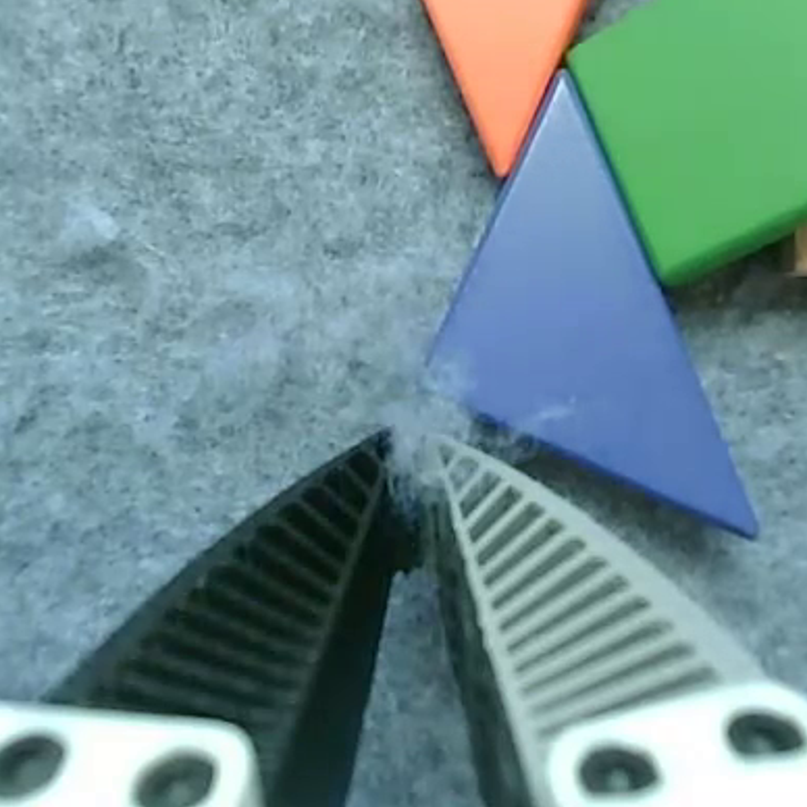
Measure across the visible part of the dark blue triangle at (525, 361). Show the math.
True size ≈ 3.0 cm
Endpoints: (449, 394), (665, 301)
Size in pixels = √((665 − 449)² + (394 − 301)²) = 235 px
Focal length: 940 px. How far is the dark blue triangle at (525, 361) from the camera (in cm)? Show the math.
Depth = focal length × true size ÷ size in pixels = 940 × 3.0 ÷ 235 = 12.0 cm
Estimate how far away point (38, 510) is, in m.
0.136
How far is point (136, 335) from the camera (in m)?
0.136
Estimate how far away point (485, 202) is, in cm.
13.4
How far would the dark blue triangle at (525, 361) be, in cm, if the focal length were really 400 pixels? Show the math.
Depth = focal length × true size ÷ size in pixels = 400 × 3.0 ÷ 235 = 5.1 cm
